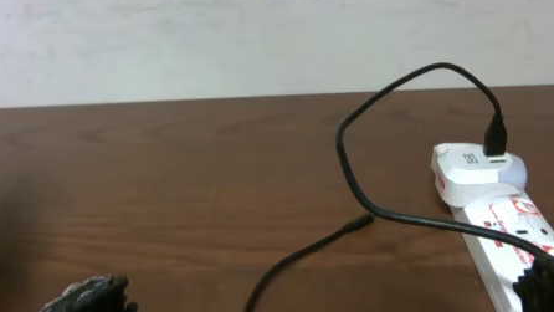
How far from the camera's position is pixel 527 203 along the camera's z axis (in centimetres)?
31.8

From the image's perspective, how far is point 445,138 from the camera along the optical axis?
470 millimetres

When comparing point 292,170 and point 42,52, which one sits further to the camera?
point 42,52

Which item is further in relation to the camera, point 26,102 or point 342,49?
point 26,102

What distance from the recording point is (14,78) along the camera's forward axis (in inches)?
25.75

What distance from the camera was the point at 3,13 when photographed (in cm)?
60.3

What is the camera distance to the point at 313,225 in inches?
14.32

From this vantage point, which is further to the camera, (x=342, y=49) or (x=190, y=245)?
(x=342, y=49)

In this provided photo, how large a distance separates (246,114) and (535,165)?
1.204 feet

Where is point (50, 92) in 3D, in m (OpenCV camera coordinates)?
(-0.353, -0.099, 0.660)

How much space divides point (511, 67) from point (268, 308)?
0.501 meters

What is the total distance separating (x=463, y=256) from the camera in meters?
0.311

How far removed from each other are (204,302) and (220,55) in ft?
1.285

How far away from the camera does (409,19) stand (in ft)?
1.781

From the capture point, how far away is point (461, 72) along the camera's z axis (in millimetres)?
560

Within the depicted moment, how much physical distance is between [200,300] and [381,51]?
1.391 ft

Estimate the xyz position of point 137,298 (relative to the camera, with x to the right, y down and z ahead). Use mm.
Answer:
(-105, 108, 314)
